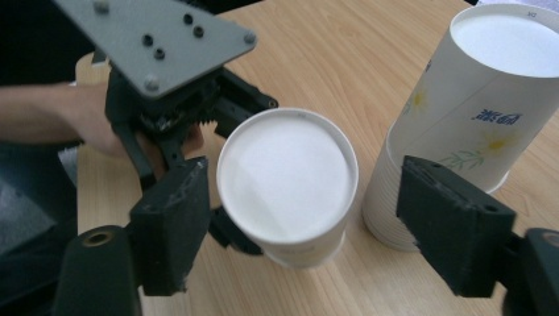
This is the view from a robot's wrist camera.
quick check: the surface at [514, 131] or the surface at [289, 29] closer to cam? Answer in a sentence. -> Checking the surface at [514, 131] against the surface at [289, 29], the one with less depth is the surface at [514, 131].
closer one? the surface at [116, 162] / the surface at [361, 256]
Answer in a sentence. -> Comparing the surface at [116, 162] and the surface at [361, 256], the smaller distance from the camera belongs to the surface at [361, 256].
Which has the larger depth value, the surface at [375, 45] or the surface at [506, 124]? Answer in a sentence. -> Between the surface at [506, 124] and the surface at [375, 45], the one that lies farther from the camera is the surface at [375, 45].
How far is the surface at [114, 73] from where the picture was taken? Use inches. Answer in a sentence. -> The camera depth at the surface at [114, 73] is 6 in.
